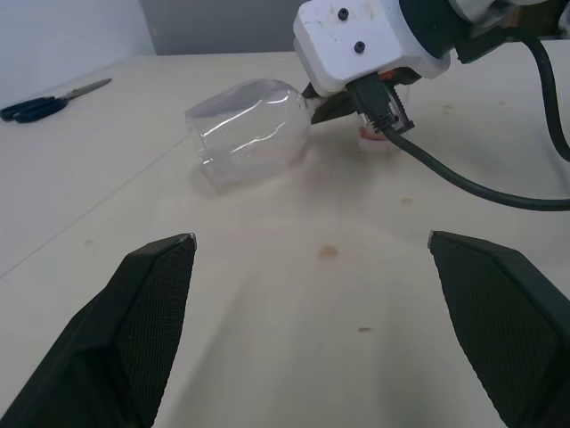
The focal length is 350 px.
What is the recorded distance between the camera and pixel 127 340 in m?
0.062

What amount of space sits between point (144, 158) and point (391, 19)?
0.243 meters

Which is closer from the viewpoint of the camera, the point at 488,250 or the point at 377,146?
the point at 488,250

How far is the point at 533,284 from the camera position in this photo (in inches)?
2.59

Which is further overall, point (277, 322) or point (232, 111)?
point (232, 111)

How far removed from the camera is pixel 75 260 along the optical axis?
22.1cm

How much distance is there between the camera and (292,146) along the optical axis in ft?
0.915

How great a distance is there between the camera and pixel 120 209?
263mm

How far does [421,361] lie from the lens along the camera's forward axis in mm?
139

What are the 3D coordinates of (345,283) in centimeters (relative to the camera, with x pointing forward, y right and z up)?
(18.3, 3.2, -3.5)

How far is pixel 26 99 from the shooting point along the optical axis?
1.877 feet

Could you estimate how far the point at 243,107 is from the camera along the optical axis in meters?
0.259

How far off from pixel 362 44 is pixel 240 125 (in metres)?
0.113

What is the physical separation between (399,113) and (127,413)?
0.182 m

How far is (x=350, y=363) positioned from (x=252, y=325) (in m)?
0.049

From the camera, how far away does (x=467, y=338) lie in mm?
82

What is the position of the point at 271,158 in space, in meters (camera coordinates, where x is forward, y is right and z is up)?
(0.275, -0.010, 0.046)

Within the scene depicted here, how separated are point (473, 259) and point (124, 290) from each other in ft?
0.248

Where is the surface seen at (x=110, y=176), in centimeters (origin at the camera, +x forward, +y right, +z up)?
(30.6, -15.2, 3.5)

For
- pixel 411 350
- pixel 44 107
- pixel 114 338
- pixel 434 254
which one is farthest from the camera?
pixel 44 107

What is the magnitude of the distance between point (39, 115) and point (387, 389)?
1.793 ft

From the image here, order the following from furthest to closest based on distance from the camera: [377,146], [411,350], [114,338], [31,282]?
[377,146]
[31,282]
[411,350]
[114,338]

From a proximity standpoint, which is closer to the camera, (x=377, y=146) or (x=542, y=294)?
(x=542, y=294)
